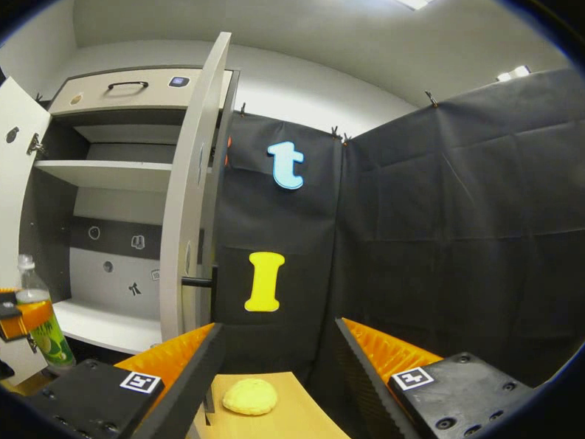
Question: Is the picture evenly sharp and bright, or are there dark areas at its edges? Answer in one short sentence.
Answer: The scene is fairly clear and well lit, but the corners are darkened by the wide-angle lens.

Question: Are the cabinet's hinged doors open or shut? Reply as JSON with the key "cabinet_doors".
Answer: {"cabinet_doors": "open"}

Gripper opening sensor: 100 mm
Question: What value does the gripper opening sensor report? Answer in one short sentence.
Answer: The gripper opening sensor reports 100 mm.

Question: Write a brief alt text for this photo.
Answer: Robot gripper facing an open cabinet and black curtains

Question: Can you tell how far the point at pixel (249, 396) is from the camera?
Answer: It's roughly 50.3 cm from the lens.

